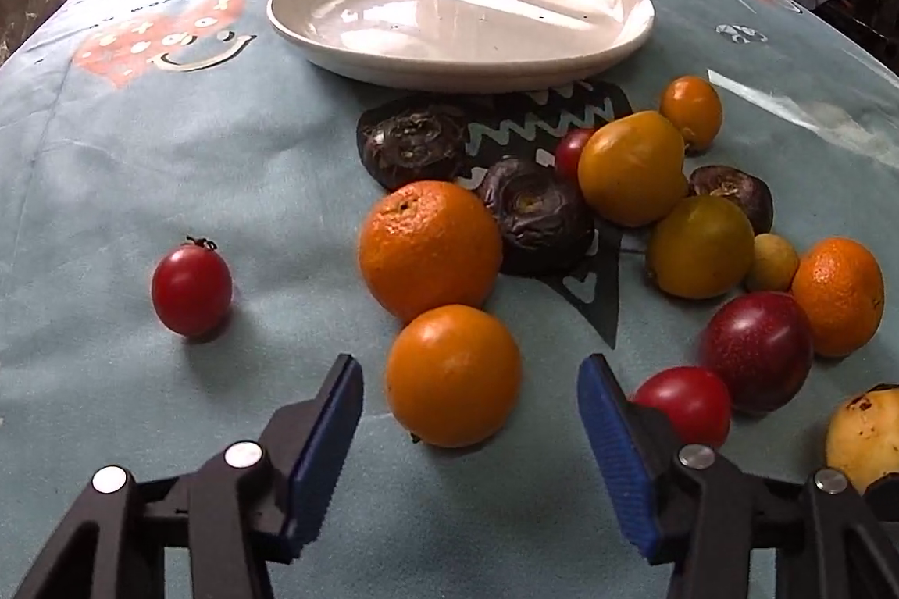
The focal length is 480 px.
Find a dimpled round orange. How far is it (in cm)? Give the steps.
Location: (454, 374)
Endpoints: (385, 376), (522, 376)
Apparent size = 522 - 385 = 137 px
True size ≈ 3.6 cm
Depth = focal length · true size / apparent size = 480 · 3.6 / 137 = 12.6 cm
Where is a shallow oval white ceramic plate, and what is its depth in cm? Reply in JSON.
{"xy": [461, 15], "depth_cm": 31.0}
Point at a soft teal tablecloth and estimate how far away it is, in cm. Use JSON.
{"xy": [102, 183], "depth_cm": 19.4}
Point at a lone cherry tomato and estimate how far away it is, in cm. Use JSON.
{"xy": [192, 290], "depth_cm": 14.0}
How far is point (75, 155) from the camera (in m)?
0.204
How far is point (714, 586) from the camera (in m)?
0.045
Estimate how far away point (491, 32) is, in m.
0.292
